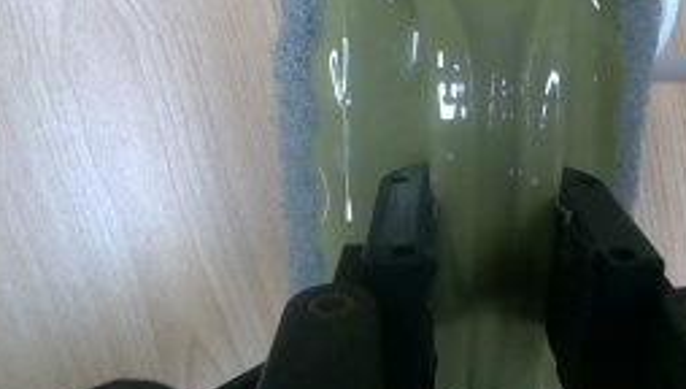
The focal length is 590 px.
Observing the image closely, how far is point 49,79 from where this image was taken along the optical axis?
195mm

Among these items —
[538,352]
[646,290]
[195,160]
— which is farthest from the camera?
[195,160]

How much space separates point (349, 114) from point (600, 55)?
0.042 m

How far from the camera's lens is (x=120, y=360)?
0.703 feet

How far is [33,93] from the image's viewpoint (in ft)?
0.642

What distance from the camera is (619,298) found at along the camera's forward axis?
7.1cm

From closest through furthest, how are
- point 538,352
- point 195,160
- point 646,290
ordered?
1. point 646,290
2. point 538,352
3. point 195,160

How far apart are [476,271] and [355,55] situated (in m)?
0.038

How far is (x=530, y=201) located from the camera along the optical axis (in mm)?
86

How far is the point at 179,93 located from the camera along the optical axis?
0.199 metres

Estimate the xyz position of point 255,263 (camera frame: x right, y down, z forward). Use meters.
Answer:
(-0.030, 0.024, 0.211)

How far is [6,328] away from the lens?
209 millimetres

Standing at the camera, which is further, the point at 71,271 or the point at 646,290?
the point at 71,271

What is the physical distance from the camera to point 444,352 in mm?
91

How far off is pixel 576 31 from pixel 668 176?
0.164 m

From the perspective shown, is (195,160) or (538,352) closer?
(538,352)

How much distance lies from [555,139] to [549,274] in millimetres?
21

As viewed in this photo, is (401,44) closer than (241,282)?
Yes

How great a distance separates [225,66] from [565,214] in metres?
0.142

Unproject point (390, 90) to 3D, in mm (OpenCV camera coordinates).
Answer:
(8, -16, 91)

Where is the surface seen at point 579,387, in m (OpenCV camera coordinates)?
(0.032, 0.027, 0.077)

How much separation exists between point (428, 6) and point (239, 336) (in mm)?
162

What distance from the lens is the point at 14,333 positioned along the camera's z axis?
0.688ft
